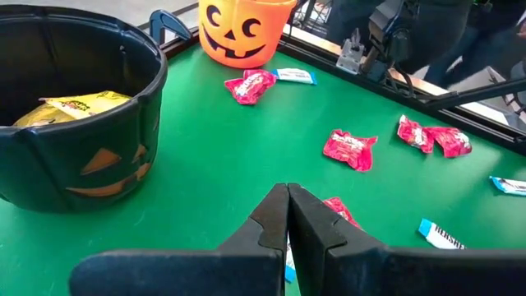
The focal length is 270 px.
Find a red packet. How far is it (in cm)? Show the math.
Position in the image: (348, 148)
Edges: (324, 145), (371, 154)
Span in pixels = sqrt((371 - 324)**2 + (154 - 145)**2) = 48 px
Real span ~ 7.3 cm
Distance from the camera = focal length * real span / span in pixels = 270 * 7.3 / 48 = 41.1 cm
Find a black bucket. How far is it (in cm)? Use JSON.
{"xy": [76, 53], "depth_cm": 28.1}
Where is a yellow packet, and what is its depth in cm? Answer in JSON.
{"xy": [80, 107], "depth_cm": 25.0}
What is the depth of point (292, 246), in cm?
9.4
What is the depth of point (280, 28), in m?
0.463
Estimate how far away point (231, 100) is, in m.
0.441
